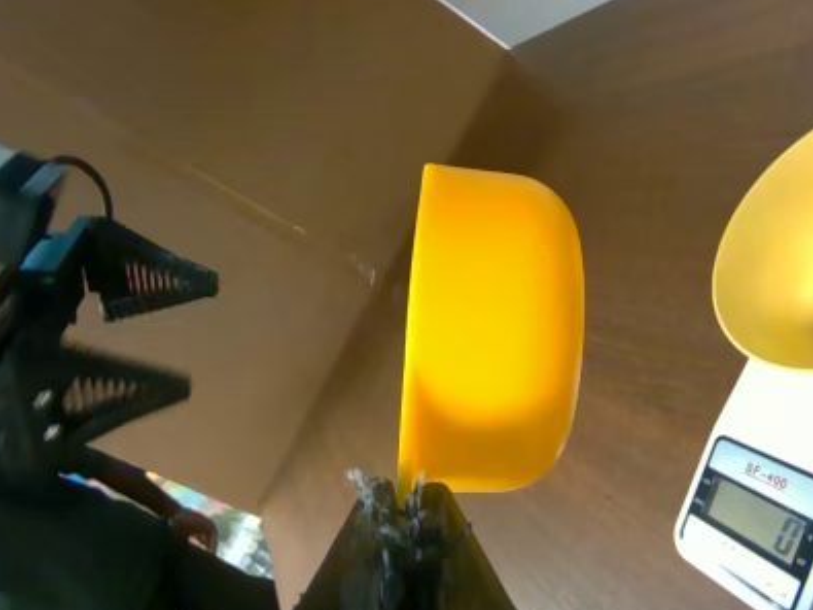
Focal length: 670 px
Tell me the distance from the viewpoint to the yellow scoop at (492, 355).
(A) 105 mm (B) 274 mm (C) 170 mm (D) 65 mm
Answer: A
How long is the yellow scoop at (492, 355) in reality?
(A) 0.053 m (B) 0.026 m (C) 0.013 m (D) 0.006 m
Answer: A
